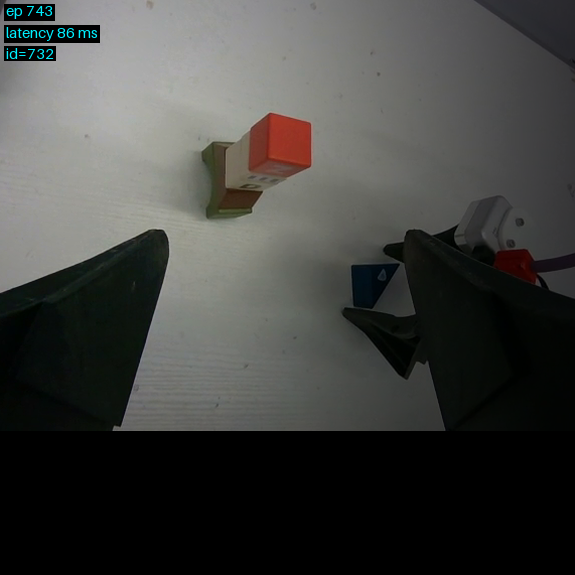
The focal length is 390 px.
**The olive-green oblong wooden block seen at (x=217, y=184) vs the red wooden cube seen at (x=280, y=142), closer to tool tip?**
red wooden cube

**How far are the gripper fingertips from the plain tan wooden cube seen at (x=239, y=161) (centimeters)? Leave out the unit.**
13.2

